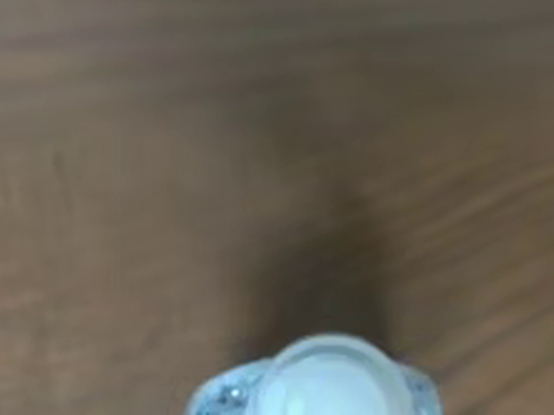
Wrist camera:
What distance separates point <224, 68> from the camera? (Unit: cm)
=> 38.7 cm
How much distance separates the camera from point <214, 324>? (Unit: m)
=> 0.346 m
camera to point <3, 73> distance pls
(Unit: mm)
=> 386 mm
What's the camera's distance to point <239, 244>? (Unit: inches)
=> 14.1 in
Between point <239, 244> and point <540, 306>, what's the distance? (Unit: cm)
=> 13.3 cm
